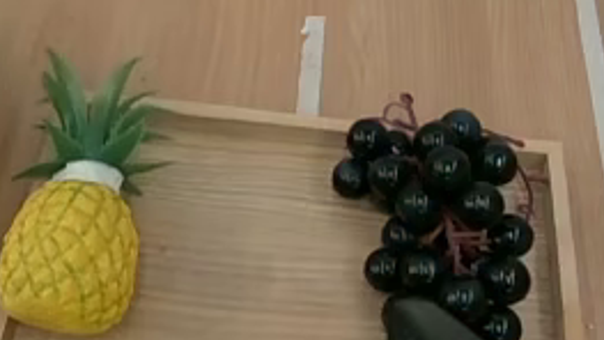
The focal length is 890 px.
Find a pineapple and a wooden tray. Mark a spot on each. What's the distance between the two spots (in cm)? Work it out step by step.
Pineapple: at (72, 249), depth ≈ 37.0 cm
Wooden tray: at (249, 331), depth ≈ 40.7 cm
Offset across the image ≈ 8.6 cm
Depth offset = 40.7 - 37.0 = 3.7 cm
Straight-line distance = sqrt(offset across the image^2 + depth offset^2) = sqrt(8.6^2 + 3.7^2) = 9.4 cm
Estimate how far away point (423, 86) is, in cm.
50.4
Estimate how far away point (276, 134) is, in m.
0.466
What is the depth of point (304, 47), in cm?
52.3
